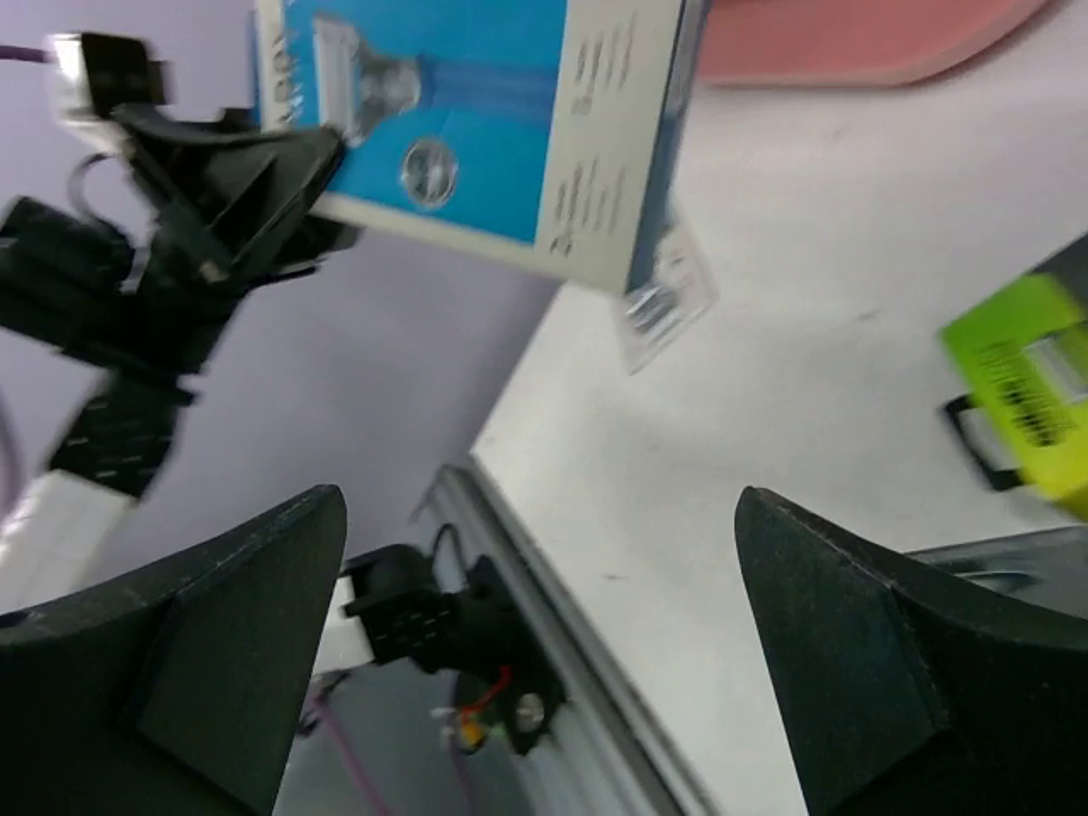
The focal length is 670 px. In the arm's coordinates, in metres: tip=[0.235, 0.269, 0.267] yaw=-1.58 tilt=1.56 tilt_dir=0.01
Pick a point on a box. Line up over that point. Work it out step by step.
Box: at (512, 128)
Spot straight below the gripper: (1043, 694)
Gap right in the image: about -0.005 m
Gap up in the image: about 0.159 m
Image right, in the arm's axes = (cos(yaw), sin(yaw)) = (cos(-1.58), sin(-1.58)) = (-0.009, -1.000)
Image up, in the arm's axes = (-sin(yaw), cos(yaw)) = (1.000, -0.009)
Move = gap right * image right + gap up * image up = -0.005 * (-0.009, -1.000) + 0.159 * (1.000, -0.009) = (0.159, 0.004) m
Target = tip + move = (0.235, 0.269) + (0.159, 0.004) = (0.394, 0.273) m
Distance to move = sqrt(0.159^2 + 0.004^2) = 0.159 m
Lined up already (within 0.02 m)? 0.159 >= 0.02, so no
